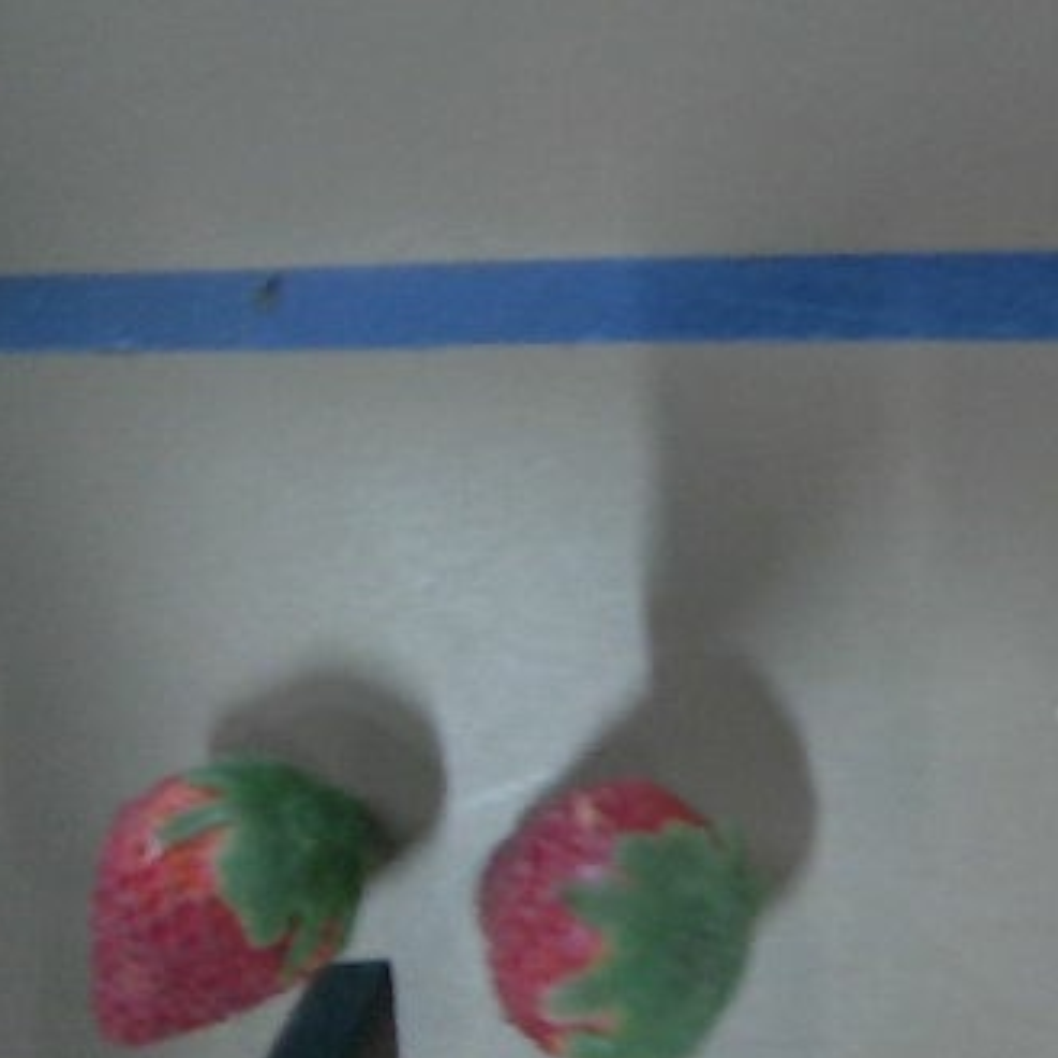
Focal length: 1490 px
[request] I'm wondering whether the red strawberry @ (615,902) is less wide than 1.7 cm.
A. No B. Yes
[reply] A. No
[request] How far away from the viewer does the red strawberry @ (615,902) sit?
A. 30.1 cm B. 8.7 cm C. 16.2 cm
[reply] C. 16.2 cm
